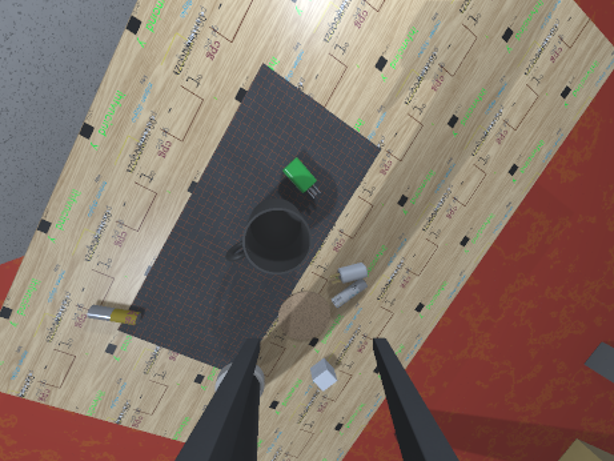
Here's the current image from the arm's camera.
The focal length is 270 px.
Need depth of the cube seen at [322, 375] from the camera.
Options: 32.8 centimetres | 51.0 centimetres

51.0 centimetres

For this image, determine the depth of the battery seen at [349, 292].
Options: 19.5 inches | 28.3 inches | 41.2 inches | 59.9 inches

19.5 inches

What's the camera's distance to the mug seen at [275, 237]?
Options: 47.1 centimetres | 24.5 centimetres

47.1 centimetres

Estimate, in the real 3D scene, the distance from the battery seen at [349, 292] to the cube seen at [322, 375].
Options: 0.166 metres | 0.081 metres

0.166 metres

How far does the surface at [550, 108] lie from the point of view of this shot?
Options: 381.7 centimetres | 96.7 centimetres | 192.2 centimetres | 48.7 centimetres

48.7 centimetres

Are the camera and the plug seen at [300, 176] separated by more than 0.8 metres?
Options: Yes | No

No

